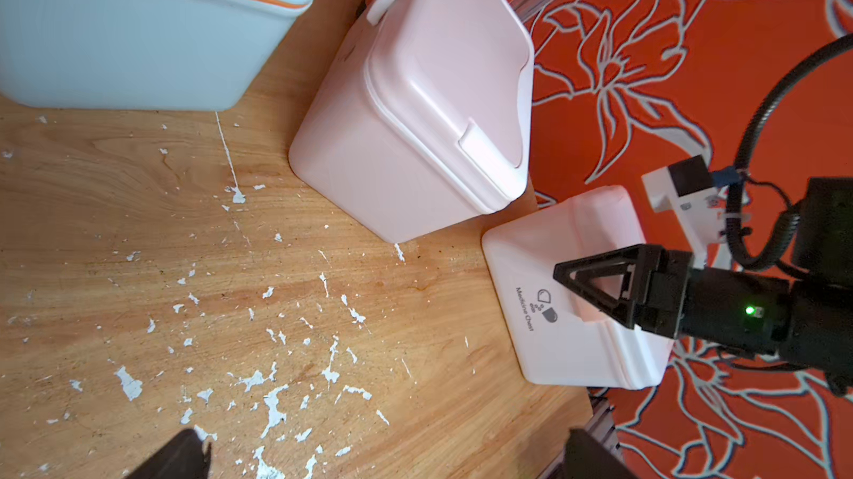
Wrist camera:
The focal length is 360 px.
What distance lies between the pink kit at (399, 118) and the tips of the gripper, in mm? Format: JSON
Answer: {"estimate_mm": 189}
